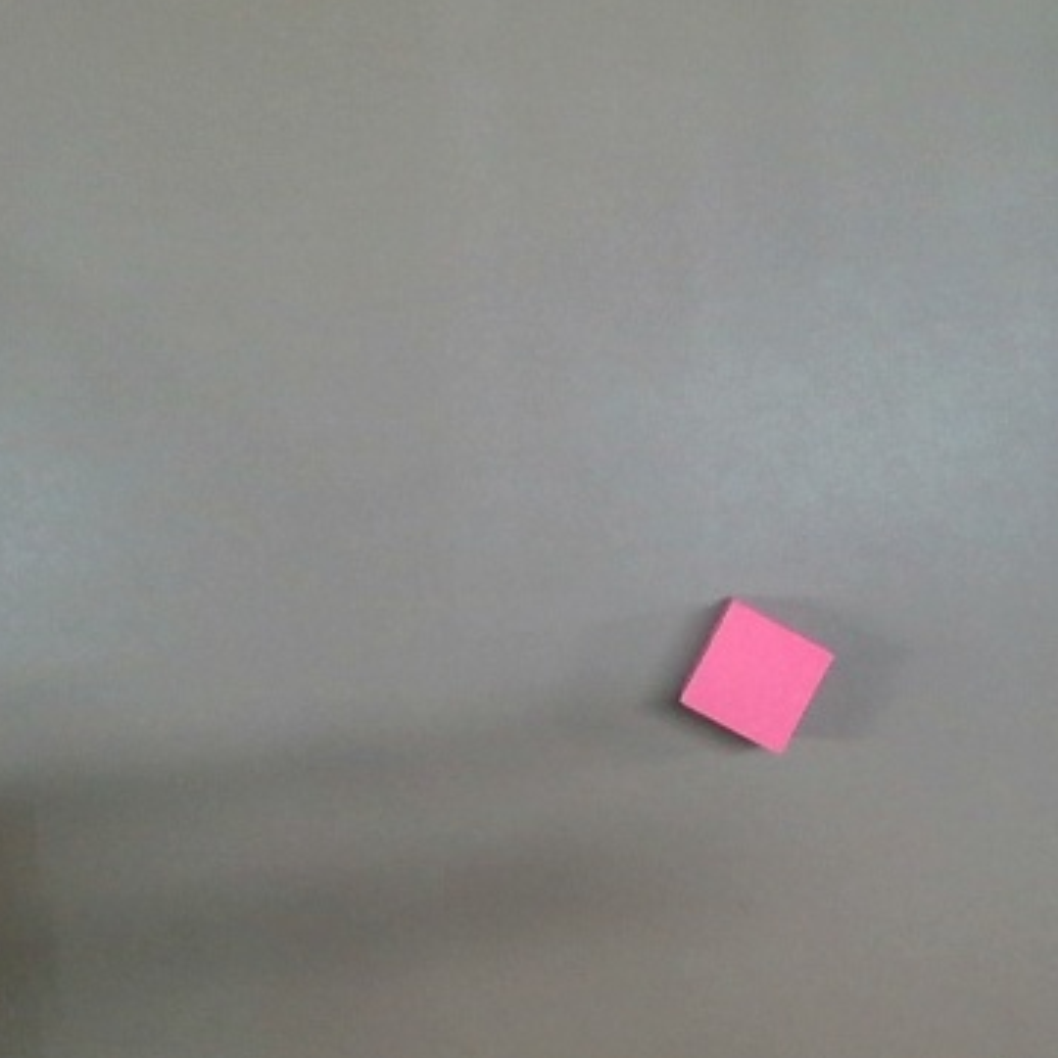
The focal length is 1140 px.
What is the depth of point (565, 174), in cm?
61.4
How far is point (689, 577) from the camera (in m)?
0.64
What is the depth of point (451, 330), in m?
0.62
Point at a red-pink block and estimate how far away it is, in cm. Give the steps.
Position in the image: (759, 671)
Edge pixels: (706, 651), (809, 702)
Size in pixels = sqrt((809 - 706)**2 + (702 - 651)**2) = 115 px
True size ~ 5.9 cm
Distance = focal length * true size / size in pixels = 1140 * 5.9 / 115 = 58.5 cm
